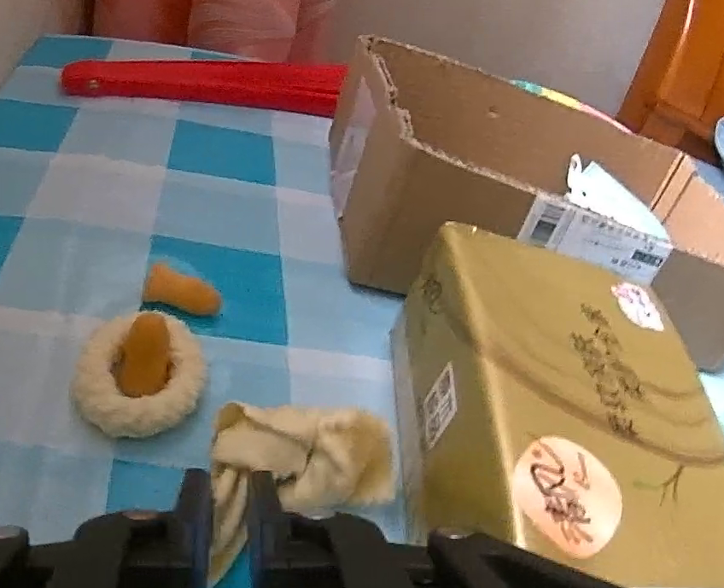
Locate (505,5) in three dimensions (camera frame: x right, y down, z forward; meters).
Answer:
(0.284, -0.529, 1.077)

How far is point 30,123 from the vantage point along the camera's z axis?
0.961 feet

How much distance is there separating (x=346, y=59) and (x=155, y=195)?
912 mm

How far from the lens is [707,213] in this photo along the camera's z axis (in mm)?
344

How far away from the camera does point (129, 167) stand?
287mm

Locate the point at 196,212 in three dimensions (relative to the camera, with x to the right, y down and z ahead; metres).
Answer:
(-0.072, -0.036, 0.274)

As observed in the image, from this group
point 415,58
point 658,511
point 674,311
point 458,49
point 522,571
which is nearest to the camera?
point 522,571

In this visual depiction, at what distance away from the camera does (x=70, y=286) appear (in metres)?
0.216

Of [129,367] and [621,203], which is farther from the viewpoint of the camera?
[621,203]

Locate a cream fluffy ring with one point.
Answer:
(141, 389)

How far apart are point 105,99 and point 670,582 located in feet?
1.151

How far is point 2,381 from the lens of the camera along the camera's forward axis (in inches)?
6.89

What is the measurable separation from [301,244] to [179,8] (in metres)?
0.361

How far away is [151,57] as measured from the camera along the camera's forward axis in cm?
39.2

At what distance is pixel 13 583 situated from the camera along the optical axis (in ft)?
0.229

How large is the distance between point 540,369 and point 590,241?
108mm

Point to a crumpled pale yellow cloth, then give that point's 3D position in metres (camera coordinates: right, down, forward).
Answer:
(307, 453), at (-0.012, 0.036, 0.140)

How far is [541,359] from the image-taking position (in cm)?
16.7

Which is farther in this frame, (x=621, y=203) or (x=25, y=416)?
(x=621, y=203)
